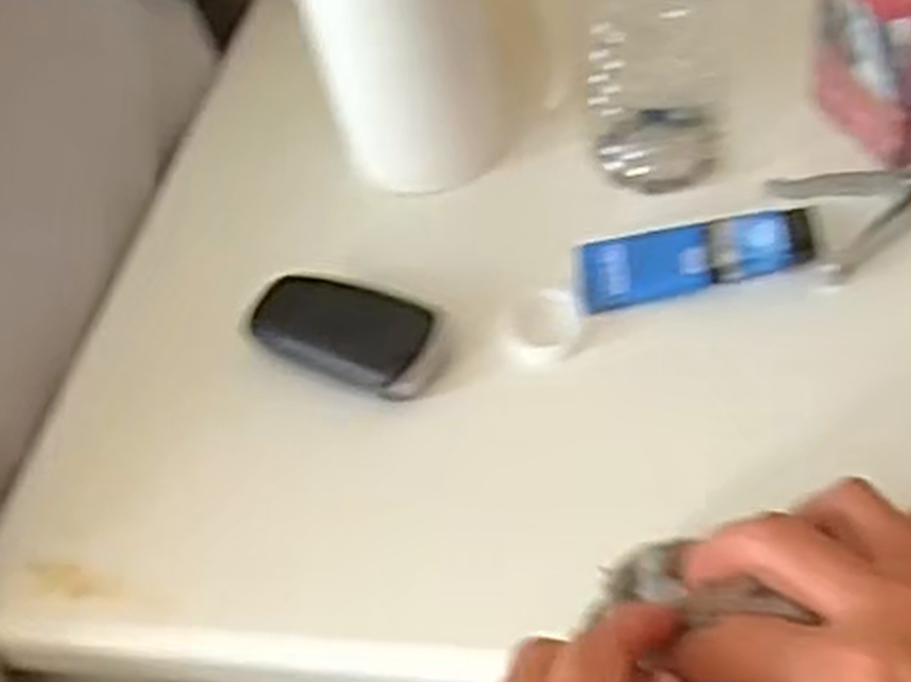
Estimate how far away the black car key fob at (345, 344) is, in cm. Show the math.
Edges: (253, 305), (442, 364)
Physical size ≈ 7.7 cm
Apparent size = √((442 - 253)² + (364 - 305)²) = 198 px
Focal length ≈ 1260 px
Distance = focal length × physical size / apparent size = 1260 × 7.7 / 198 = 49.0 cm
